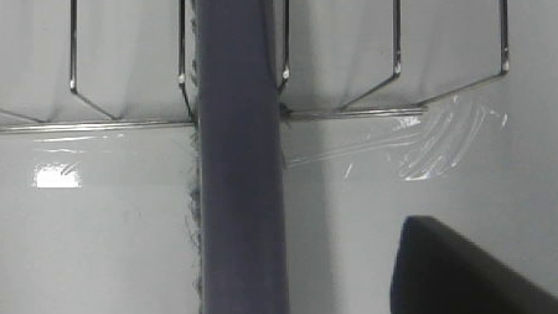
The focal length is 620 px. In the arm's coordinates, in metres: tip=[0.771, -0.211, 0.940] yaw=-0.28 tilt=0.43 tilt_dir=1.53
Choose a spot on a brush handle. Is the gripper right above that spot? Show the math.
Brush handle: at (244, 199)
Going straight down, the gripper lands at: (216, 201)
Error right in the image ≈ 0.010 m
Error up in the image ≈ 0.002 m
Image right, in the arm's axes = (cos(yaw), sin(yaw)) = (cos(-0.28), sin(-0.28)) = (0.961, -0.276)
Image up, in the arm's axes = (-sin(yaw), cos(yaw)) = (0.276, 0.961)
Move = error right × image right + error up × image up = 0.010 × (0.961, -0.276) + 0.002 × (0.276, 0.961) = (0.010, -0.001) m
New position = tip + move = (0.771, -0.211) + (0.010, -0.001) = (0.781, -0.212) m
Length of the move = √(0.010² + (-0.001)²) = 0.010 m
Lined up (within 0.02 m)? 0.010 < 0.02, so yes
